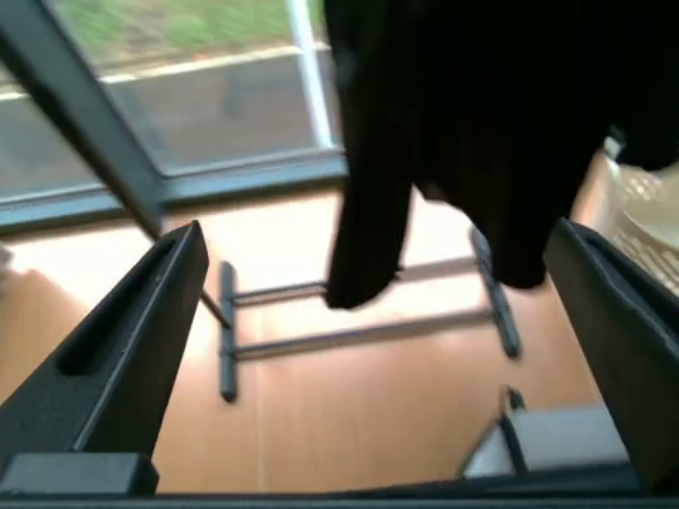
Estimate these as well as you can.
Q: What's the camera-distance offset of the spot at (53,293) beyond the spot at (535,365)? I need it in m. Reply in plain English.
A: Approximately 0.3 m.
Q: Estimate depth: the spot at (43,228). I need it in m. Reply in plain English.
A: Approximately 1.6 m.
Q: Say the depth of the spot at (14,231). I need it in m. Reply in plain English.
A: Estimated at 1.6 m.
Q: Give me the depth of the spot at (279,273). I need it in m. Reply in plain English.
A: It's roughly 1.4 m from the lens.
Q: What distance separates the spot at (535,365) from the spot at (279,273)? I need it in m. Reply in plain English.
A: Roughly 0.8 m.
Q: Which is nearer in depth, the spot at (531,332) or the spot at (280,200)? Reply in plain English.
A: Pretty sure it's the spot at (531,332).
